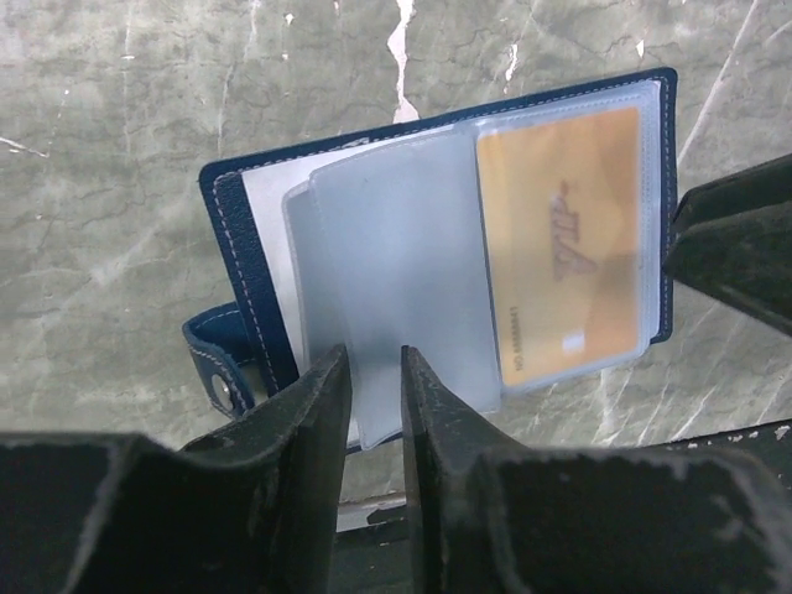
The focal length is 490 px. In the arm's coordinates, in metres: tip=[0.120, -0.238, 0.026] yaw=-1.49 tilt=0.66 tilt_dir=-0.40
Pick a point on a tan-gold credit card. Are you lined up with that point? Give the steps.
Tan-gold credit card: at (559, 180)
Spot straight below the gripper: (395, 357)
Gap right in the image ≈ 0.055 m
Gap up in the image ≈ 0.053 m
Image right, in the arm's axes = (cos(yaw), sin(yaw)) = (cos(-1.49), sin(-1.49)) = (0.081, -0.997)
Image up, in the arm's axes = (-sin(yaw), cos(yaw)) = (0.997, 0.081)
Move = gap right × image right + gap up × image up = 0.055 × (0.081, -0.997) + 0.053 × (0.997, 0.081) = (0.057, -0.051) m
Goal = tip + move = (0.120, -0.238) + (0.057, -0.051) = (0.177, -0.289) m
Distance to move = √(0.057² + (-0.051)²) = 0.076 m
Lined up (within 0.02 m)? 0.076 ≥ 0.02, so no
